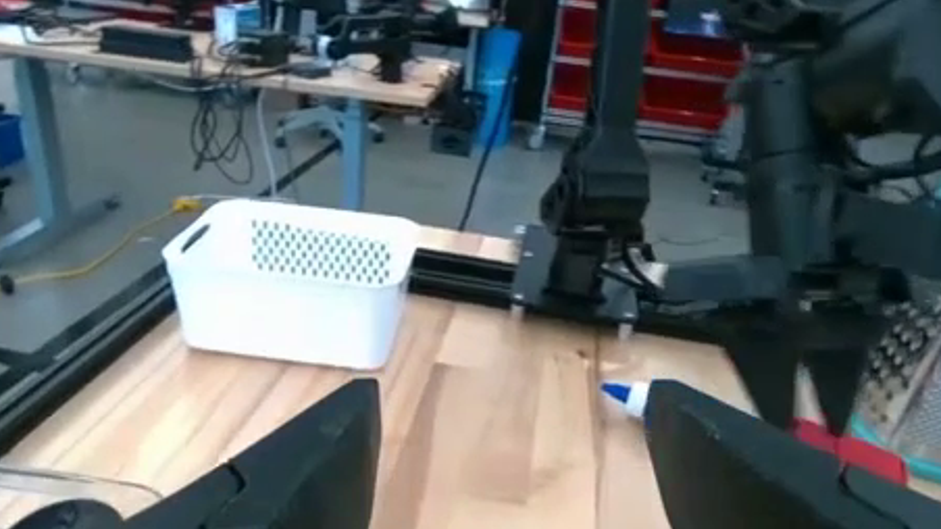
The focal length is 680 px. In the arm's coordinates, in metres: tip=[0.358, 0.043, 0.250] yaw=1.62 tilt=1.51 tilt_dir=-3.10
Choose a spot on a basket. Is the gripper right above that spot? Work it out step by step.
Basket: pixel (292, 290)
Where the gripper would land: below the picture
Error right in the picture ≈ -0.122 m
Error up in the picture ≈ 0.391 m
Picture right, in the arm's axes = (cos(yaw), sin(yaw)) = (cos(1.62), sin(1.62)) = (-0.049, 0.999)
Picture up, in the arm's axes = (-sin(yaw), cos(yaw)) = (-0.999, -0.049)
Move = error right × picture right + error up × picture up = -0.122 × (-0.049, 0.999) + 0.391 × (-0.999, -0.049) = (-0.385, -0.141) m
New position = tip + move = (0.358, 0.043) + (-0.385, -0.141) = (-0.027, -0.098) m
Length of the move = √((-0.385)² + (-0.141)²) = 0.410 m
Lined up (within 0.02 m)? 0.410 ≥ 0.02, so no
